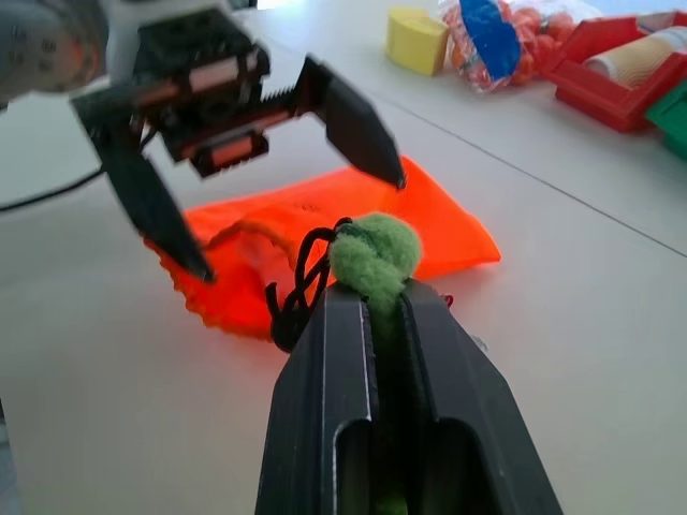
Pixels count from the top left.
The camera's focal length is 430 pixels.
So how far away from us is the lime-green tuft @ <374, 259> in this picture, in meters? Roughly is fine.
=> 0.09m
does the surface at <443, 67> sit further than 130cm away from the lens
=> no
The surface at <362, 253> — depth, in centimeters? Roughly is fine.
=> 9cm
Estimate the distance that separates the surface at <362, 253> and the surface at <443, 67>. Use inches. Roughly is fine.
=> 20in
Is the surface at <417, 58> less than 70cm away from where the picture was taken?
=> yes
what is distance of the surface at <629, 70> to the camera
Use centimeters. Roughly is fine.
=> 43cm
